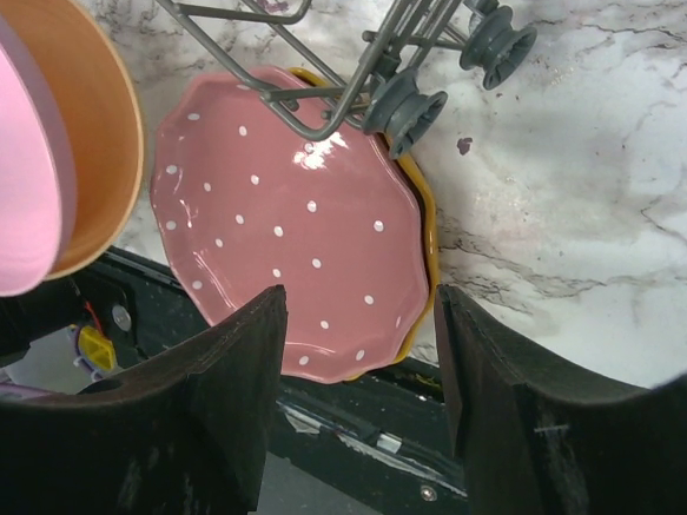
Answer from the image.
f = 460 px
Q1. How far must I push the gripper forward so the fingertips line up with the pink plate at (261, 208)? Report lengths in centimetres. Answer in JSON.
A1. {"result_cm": 11.7}

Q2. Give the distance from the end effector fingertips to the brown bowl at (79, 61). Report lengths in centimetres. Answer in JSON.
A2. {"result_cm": 23.2}

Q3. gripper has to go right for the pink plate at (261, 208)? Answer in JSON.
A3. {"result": false}

